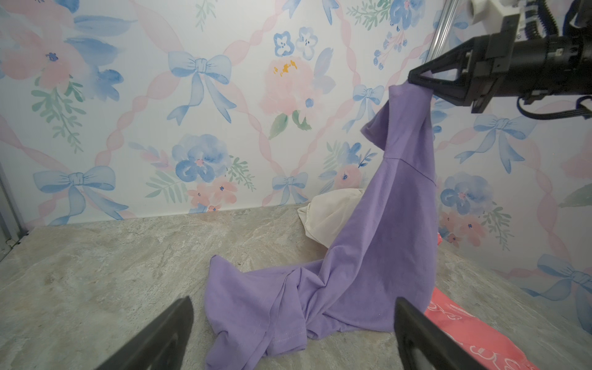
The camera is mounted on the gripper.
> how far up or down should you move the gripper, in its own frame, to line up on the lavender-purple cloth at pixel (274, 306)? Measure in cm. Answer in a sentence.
It's 22.0 centimeters down.
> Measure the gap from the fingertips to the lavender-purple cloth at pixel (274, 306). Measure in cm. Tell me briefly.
27.3 centimeters in a straight line.
